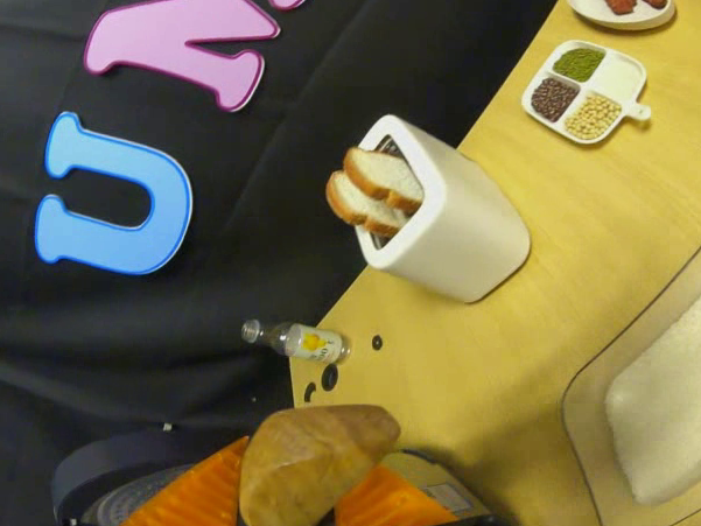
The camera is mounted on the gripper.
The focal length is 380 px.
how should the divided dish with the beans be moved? keep it level, don't tip it
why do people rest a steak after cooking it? so it keeps its juices
what is distance of the small bottle at <301, 342> to the camera
[cm] Number only. 59.7
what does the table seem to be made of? it looks like light yellowish wood.
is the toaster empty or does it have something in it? it has bread slices in it
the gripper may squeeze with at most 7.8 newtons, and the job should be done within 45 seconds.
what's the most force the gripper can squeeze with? it can squeeze with at most 7.8 newtons.
What's the depth of the spot at <312, 469> in this frame (cm)? Number only. 8.0
